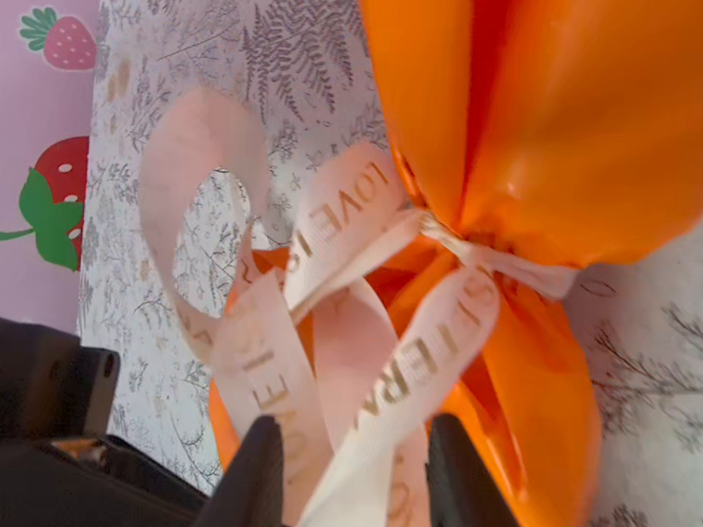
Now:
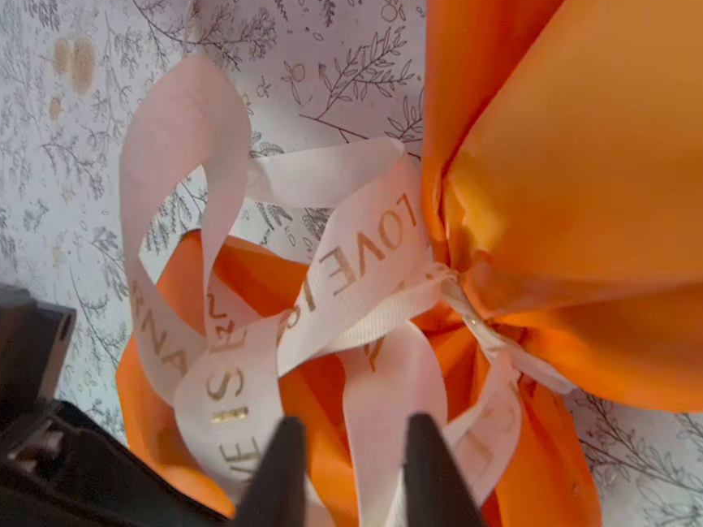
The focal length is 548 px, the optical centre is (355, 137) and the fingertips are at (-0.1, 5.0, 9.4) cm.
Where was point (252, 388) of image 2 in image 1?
[273, 336]
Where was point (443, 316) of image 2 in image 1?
[426, 245]
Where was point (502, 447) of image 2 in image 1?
[485, 318]
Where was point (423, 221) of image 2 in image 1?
[397, 181]
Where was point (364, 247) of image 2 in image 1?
[346, 201]
